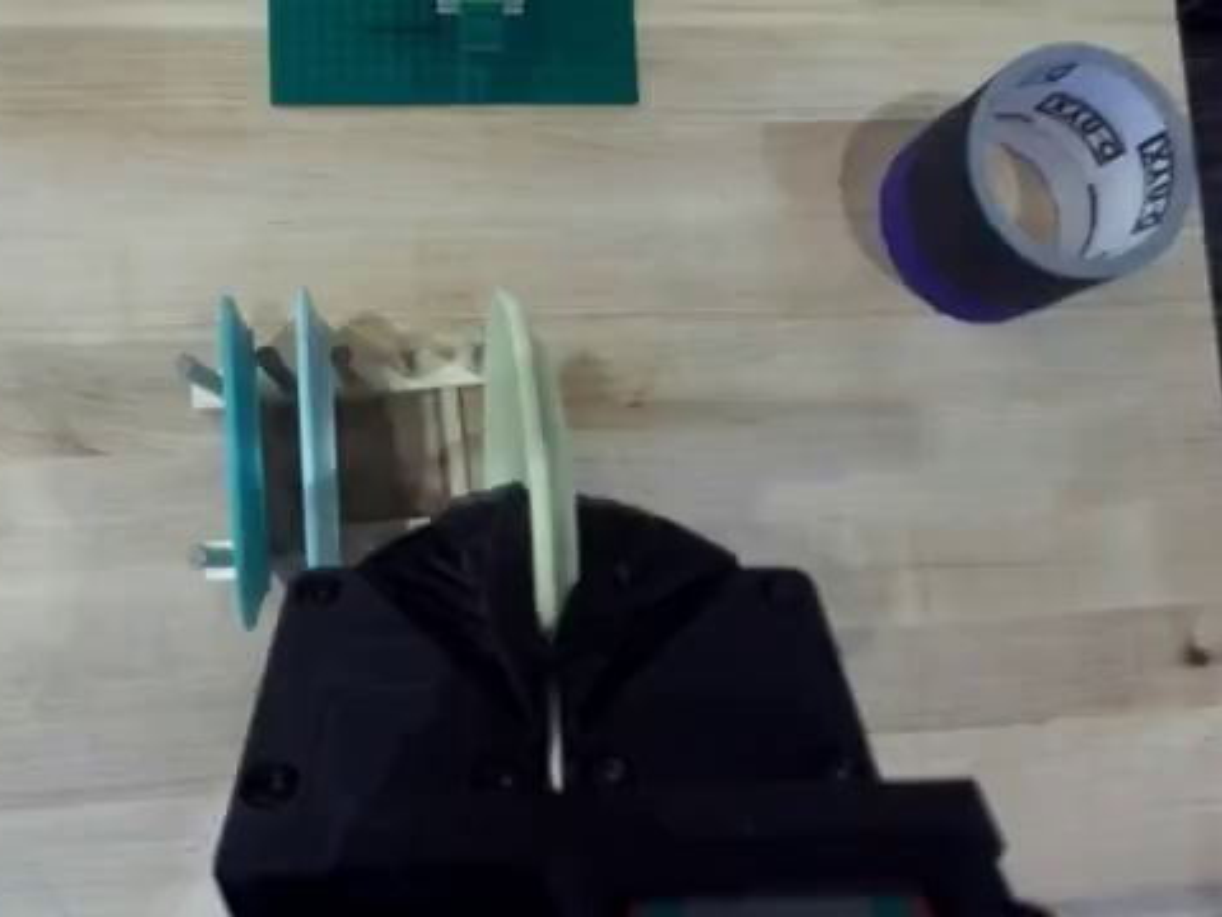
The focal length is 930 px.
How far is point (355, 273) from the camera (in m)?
0.40
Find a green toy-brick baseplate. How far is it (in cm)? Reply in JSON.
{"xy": [365, 52], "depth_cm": 40.7}
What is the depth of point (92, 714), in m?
0.37
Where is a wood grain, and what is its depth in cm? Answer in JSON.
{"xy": [19, 174], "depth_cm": 38.9}
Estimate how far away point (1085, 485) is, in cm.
42.4
